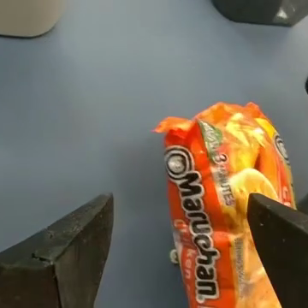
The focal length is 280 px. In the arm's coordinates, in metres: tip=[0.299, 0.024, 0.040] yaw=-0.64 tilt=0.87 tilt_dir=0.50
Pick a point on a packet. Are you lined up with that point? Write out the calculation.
Packet: pixel (228, 205)
Going straight down, the gripper lands at: (174, 208)
Gap right in the picture ≈ 0.016 m
Gap up in the picture ≈ 0.000 m
Picture right, in the arm's axes = (cos(yaw), sin(yaw)) = (cos(-0.64), sin(-0.64)) = (0.802, -0.597)
Picture up, in the arm's axes = (-sin(yaw), cos(yaw)) = (0.597, 0.802)
Move = gap right × picture right + gap up × picture up = 0.016 × (0.802, -0.597) + 0.000 × (0.597, 0.802) = (0.013, -0.010) m
Goal = tip + move = (0.299, 0.024) + (0.013, -0.010) = (0.312, 0.014) m
Distance to move = √(0.013² + (-0.010)²) = 0.016 m
Lined up (within 0.02 m)? 0.016 < 0.02, so yes
